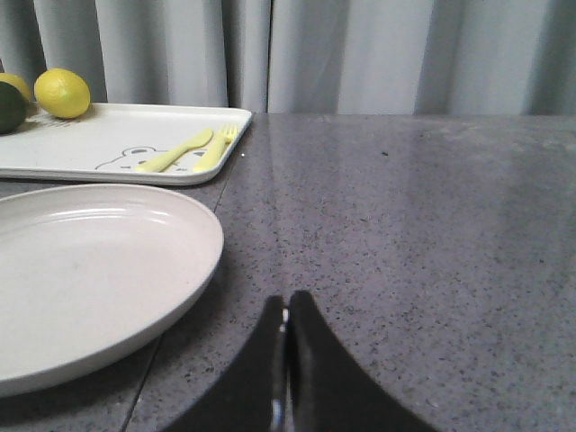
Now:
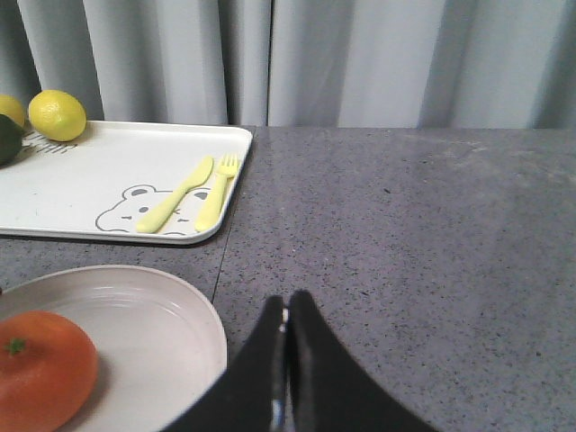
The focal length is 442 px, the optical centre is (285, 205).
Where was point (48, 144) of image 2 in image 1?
[51, 120]
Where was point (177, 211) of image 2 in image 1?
[176, 164]
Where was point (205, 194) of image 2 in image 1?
[203, 153]
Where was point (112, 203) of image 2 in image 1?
[111, 158]
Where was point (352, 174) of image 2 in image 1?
[350, 143]
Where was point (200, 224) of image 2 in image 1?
[198, 168]
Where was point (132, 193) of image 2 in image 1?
[132, 152]
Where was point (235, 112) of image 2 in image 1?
[235, 101]
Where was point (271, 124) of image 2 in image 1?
[270, 111]
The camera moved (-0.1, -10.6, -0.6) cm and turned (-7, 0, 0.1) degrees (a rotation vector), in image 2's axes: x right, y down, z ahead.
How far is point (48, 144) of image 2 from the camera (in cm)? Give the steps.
Same point in image 1: (51, 120)
Lens distortion: small
With the camera's turn undone = (51, 120) rotated by (7, 0, -0.1) degrees = (43, 63)
Disparity in y = 63 − 144 = -81 px
Pixels from centre = 63 − 205 = -142 px
Depth = (focal length × move down − pixels from centre × move ahead) / disparity = (442 × (-10.6) − (-142) × (-0.6)) / (-81) = (-4685.2 − 85.2) / (-81) = -4770.4 / (-81) = 58.9 cm
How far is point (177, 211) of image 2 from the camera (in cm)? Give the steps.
Same point in image 1: (176, 164)
Lens distortion: small
With the camera's turn undone = (176, 164) rotated by (7, 0, -0.1) degrees = (174, 109)
Disparity in y = 109 − 211 = -102 px
Pixels from centre = 109 − 205 = -96 px
Depth = (focal length × move down − pixels from centre × move ahead) / disparity = (442 × (-10.6) − (-96) × (-0.6)) / (-102) = (-4685.2 − 57.6) / (-102) = -4742.8 / (-102) = 46.5 cm
